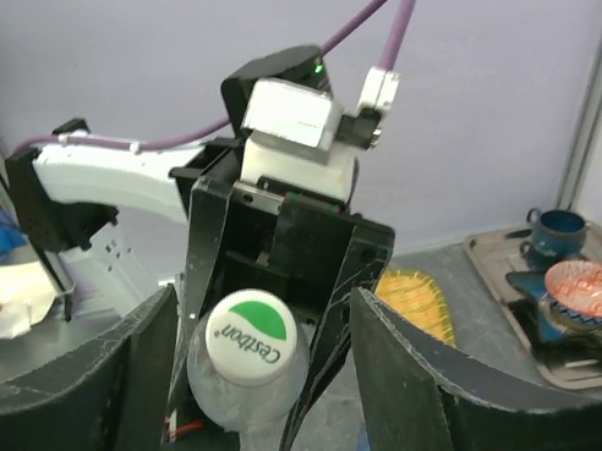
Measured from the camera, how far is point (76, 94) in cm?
70.6

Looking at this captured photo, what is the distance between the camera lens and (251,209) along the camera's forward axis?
10.70 inches

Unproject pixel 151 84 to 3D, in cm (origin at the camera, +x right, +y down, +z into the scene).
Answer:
(-23.0, -21.6, 72.2)

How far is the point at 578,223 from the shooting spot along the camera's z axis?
0.87 metres

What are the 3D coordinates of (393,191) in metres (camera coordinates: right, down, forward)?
(0.175, -0.065, 0.928)

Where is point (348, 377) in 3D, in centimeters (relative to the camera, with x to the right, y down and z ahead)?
(7.1, 23.1, 72.9)

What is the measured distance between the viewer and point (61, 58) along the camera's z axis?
0.67 metres

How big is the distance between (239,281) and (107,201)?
0.23 meters

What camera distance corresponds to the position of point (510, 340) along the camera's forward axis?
757 mm

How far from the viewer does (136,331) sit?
10.3 centimetres

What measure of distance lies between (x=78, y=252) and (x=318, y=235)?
1.199 feet

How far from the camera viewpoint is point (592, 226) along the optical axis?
3.090 ft

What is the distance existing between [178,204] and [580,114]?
817 mm

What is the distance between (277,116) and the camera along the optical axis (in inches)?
8.49

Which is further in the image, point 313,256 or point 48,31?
point 48,31

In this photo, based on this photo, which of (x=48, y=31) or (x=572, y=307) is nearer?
(x=48, y=31)

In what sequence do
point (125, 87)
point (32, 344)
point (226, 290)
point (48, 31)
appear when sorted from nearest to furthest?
1. point (226, 290)
2. point (48, 31)
3. point (125, 87)
4. point (32, 344)

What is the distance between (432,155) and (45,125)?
665 millimetres

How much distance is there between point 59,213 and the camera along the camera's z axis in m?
0.48

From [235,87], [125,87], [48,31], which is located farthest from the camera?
[125,87]

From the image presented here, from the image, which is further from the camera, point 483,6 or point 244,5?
point 483,6

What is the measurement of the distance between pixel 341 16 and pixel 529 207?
57.6cm

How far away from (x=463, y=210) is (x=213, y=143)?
0.72 meters
